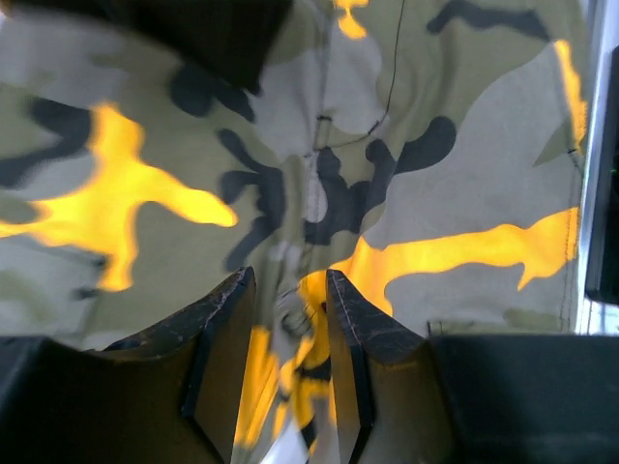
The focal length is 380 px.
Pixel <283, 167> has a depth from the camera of 10 in.
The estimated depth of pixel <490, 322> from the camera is 10 in.
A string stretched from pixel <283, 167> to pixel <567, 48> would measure 9 in.
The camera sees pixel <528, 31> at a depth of 11 in.
